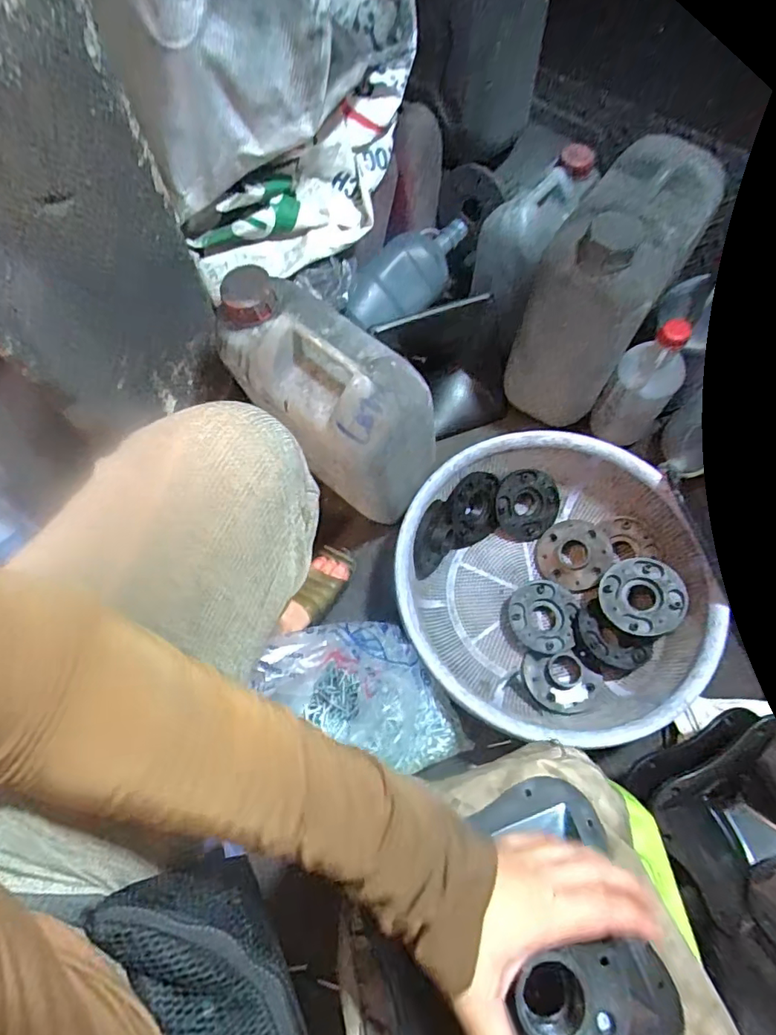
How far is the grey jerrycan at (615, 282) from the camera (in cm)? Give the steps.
Edge pixels: (690, 142), (517, 408)
Actual span ≈ 41.7 cm
Span in the image = √((690 - 517)² + (408 - 142)²) = 317 px
Focal length ≈ 530 px
Distance = focal length · actual span / span in the image = 530 · 41.7 / 317 = 69.7 cm
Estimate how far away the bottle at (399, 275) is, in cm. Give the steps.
Edge pixels: (356, 323), (464, 220)
Actual span ≈ 23.9 cm
Span in the image = √((464 - 356)² + (323 - 220)²) = 149 px
Distance = focal length · actual span / span in the image = 530 · 23.9 / 149 = 85.0 cm
